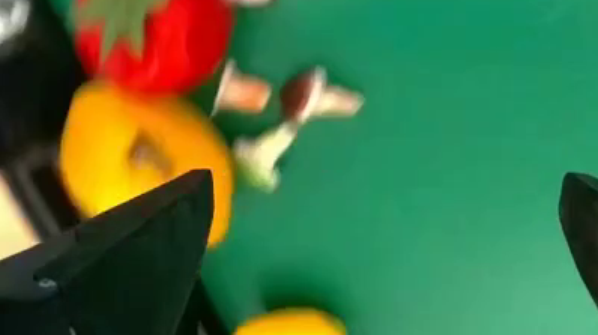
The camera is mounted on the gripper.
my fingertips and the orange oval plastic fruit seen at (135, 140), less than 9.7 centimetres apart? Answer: No
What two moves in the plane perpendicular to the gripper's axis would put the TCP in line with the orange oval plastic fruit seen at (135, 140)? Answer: Left by 9.7 centimetres, down by 3.4 centimetres
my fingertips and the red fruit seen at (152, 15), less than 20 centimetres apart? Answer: Yes
